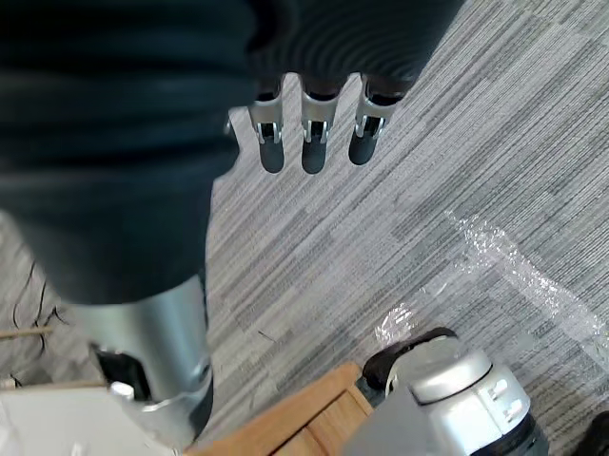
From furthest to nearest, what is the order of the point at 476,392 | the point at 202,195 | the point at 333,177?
the point at 333,177, the point at 476,392, the point at 202,195

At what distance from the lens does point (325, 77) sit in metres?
0.07

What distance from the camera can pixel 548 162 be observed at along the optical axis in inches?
21.94

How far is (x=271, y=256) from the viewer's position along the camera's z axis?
0.78 meters

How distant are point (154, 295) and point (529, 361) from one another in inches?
26.93

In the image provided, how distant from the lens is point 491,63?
0.63 metres

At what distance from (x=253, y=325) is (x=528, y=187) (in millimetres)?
694

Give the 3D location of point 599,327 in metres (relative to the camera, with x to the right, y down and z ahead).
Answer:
(0.527, 0.154, 0.489)

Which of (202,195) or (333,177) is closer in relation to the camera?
(202,195)

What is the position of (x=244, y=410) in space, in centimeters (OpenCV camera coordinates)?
(-13.5, 44.1, 73.7)

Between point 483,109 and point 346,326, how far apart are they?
56.2 cm

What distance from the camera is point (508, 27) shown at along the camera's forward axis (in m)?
0.62

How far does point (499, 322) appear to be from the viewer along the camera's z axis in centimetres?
55.1

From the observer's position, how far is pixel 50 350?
3.658 feet

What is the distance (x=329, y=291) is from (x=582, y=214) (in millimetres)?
510

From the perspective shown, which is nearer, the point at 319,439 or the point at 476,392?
the point at 476,392

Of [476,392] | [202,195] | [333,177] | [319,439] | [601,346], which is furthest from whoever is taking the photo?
[333,177]

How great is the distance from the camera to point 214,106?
52 mm

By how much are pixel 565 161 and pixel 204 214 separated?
0.74 metres

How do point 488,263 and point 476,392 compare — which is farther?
point 488,263

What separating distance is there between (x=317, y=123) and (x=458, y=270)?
1.821ft

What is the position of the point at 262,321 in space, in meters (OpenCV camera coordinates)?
(-0.092, 0.218, 0.760)

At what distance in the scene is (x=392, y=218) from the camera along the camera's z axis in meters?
0.66
